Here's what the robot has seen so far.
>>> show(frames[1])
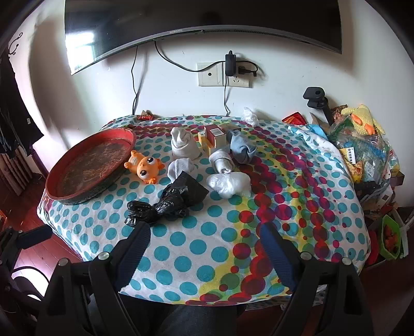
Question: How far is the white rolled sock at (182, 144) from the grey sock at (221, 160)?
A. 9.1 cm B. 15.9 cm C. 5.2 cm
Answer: A.

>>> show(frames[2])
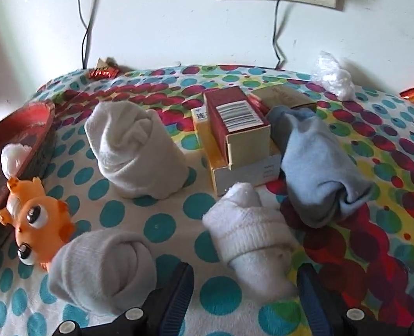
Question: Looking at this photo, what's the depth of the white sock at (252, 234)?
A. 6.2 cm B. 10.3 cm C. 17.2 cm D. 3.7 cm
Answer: B.

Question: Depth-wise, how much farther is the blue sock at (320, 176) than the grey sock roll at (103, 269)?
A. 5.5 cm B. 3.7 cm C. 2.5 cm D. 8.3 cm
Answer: C.

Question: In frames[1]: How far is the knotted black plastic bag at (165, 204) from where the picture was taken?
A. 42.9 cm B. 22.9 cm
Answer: B.

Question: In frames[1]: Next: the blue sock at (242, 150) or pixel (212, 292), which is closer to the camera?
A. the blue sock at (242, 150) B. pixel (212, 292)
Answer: B.

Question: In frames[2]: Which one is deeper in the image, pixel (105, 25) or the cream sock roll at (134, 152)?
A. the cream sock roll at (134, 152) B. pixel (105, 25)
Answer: B.

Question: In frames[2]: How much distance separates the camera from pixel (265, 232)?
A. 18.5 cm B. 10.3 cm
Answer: B.

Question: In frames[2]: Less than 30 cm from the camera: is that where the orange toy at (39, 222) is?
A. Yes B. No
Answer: A.

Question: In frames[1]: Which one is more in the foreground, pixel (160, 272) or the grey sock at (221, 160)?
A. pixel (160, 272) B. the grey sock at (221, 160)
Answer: A.

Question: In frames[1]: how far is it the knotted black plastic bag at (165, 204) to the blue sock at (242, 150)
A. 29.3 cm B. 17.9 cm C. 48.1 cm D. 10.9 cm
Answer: B.

